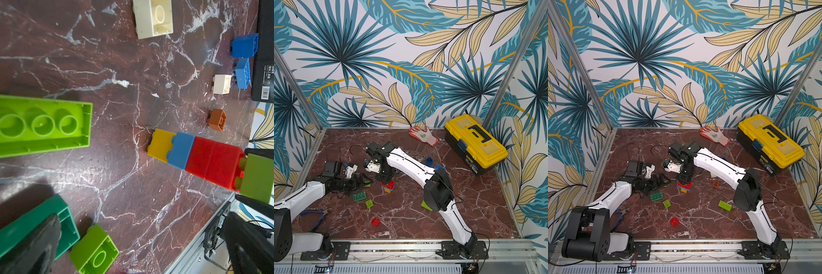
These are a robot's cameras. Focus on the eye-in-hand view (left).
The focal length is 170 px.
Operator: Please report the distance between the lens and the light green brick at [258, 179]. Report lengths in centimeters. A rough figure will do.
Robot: 13 cm
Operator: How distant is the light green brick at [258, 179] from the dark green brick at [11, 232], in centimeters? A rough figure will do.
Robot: 17 cm
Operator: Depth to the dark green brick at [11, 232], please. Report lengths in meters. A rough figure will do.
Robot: 0.10 m
